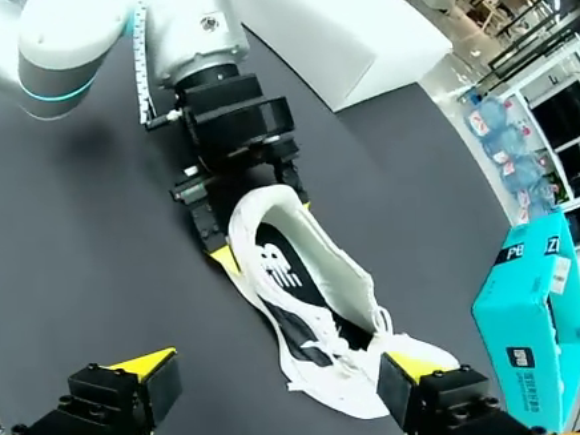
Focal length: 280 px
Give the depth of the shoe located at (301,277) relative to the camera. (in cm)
Approximately 28.6cm.

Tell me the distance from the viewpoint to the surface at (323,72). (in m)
Approximately 0.388m.

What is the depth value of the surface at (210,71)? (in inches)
Approximately 8.1in.

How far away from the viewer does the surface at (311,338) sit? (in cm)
Approximately 23.7cm.

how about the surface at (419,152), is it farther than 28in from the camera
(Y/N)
N.

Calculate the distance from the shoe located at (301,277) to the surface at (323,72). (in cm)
Approximately 30.6cm.

